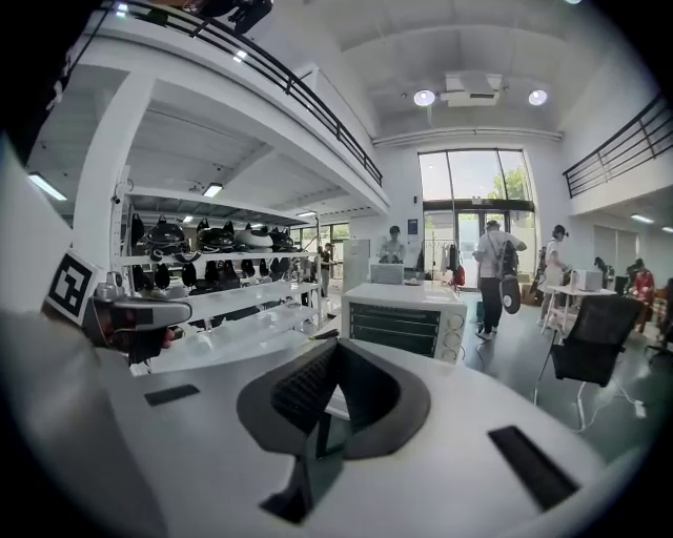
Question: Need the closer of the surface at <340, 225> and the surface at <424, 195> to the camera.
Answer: It looks like the surface at <424, 195> is nearer.

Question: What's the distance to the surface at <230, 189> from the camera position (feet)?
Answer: 9.8 ft from the camera.

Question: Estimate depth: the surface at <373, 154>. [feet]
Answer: Maybe 15.3 ft.

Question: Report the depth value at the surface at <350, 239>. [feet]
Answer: Looks like 18.1 ft.

